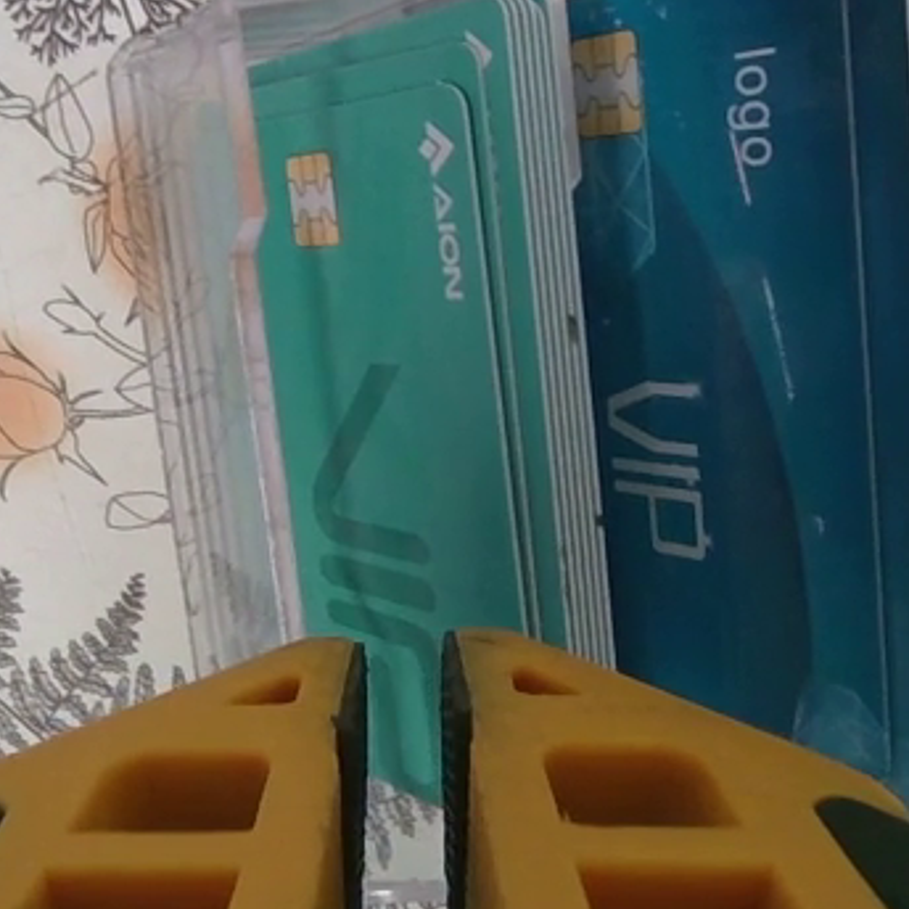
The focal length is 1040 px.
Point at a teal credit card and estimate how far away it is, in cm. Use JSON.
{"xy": [376, 254], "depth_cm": 11.8}
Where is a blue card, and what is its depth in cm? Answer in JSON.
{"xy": [709, 70], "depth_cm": 10.5}
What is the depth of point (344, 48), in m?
0.116
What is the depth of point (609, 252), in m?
0.117
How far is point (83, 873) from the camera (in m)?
0.058
